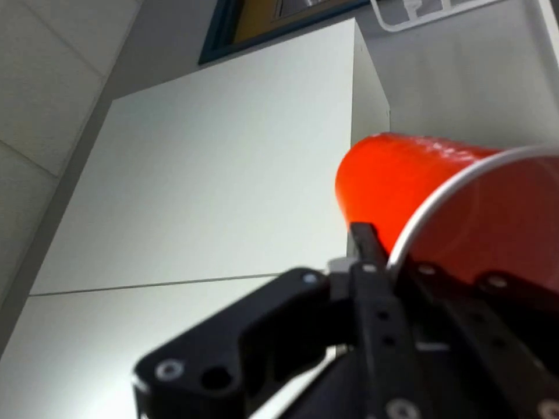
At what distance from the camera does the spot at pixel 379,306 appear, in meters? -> Depth: 0.101 meters.
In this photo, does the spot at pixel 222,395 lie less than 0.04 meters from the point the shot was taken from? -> Nope.
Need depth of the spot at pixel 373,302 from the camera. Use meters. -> Roughly 0.103 meters.
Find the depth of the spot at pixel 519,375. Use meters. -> It's about 0.076 meters away.
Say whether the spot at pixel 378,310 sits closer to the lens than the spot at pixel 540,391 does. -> Nope.
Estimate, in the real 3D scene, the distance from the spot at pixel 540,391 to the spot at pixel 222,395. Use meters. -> They're about 0.059 meters apart.
